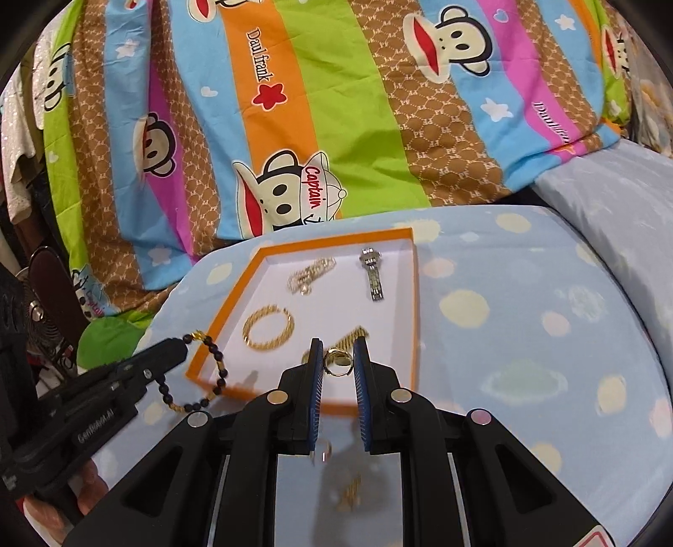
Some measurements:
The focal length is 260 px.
**Question:** Report the depth value at point (251, 236).
[A] 231.1 centimetres
[B] 48.7 centimetres
[C] 22.4 centimetres
[D] 106.1 centimetres
**Answer:** [B] 48.7 centimetres

**Question:** What's the camera depth reading for point (491, 99)?
[A] 15.6 centimetres
[B] 34.2 centimetres
**Answer:** [B] 34.2 centimetres

**Question:** Compare point (386, 263) with point (206, 407): which one is closer to the camera?
[A] point (386, 263)
[B] point (206, 407)
**Answer:** [B] point (206, 407)

**Question:** I want to know how far point (396, 108) is from point (386, 263).
[A] 64.5 centimetres
[B] 30.3 centimetres
**Answer:** [B] 30.3 centimetres

**Question:** Depth to point (442, 91), please.
[A] 36.3 centimetres
[B] 52.7 centimetres
**Answer:** [A] 36.3 centimetres

